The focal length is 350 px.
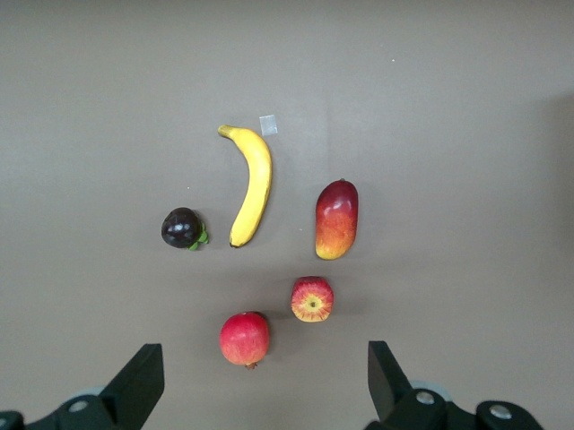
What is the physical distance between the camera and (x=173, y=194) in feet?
1.841

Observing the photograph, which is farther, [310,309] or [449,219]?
[449,219]

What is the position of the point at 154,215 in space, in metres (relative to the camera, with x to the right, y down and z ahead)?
(-0.220, -0.006, 0.566)

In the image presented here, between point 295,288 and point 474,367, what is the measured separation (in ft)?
1.095

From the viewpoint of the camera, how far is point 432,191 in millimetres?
546

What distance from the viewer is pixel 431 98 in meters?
0.532

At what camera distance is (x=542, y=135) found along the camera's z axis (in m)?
0.531

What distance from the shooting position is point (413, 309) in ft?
1.853

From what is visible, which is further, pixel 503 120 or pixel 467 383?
pixel 467 383

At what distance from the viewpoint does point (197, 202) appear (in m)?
0.561

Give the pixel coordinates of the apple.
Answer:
(311, 298)

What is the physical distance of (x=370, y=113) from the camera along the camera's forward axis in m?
0.538

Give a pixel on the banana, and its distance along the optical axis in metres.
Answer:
[255, 184], 0.523 metres

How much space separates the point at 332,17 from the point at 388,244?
14.23 inches

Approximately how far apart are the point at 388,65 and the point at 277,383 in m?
0.546

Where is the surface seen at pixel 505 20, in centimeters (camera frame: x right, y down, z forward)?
(32.3, -29.9, 51.7)

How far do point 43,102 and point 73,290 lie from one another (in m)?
0.312

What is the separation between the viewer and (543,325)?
559mm
